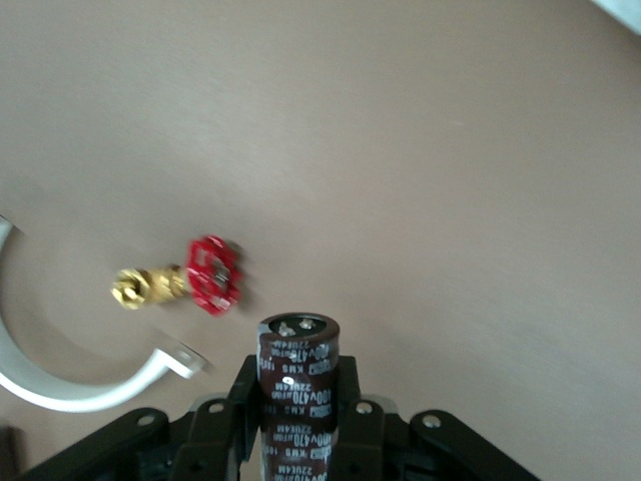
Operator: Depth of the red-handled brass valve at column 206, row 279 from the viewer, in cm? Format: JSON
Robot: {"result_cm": 23.7}
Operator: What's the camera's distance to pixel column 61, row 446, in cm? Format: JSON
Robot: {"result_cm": 29.7}
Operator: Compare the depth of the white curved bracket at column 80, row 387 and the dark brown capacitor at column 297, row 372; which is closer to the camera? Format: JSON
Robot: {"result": "dark brown capacitor"}
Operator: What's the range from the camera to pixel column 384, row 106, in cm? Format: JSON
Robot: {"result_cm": 26.4}
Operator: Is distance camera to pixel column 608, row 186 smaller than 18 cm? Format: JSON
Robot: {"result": false}
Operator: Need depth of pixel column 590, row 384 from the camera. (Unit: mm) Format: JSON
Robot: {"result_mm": 269}
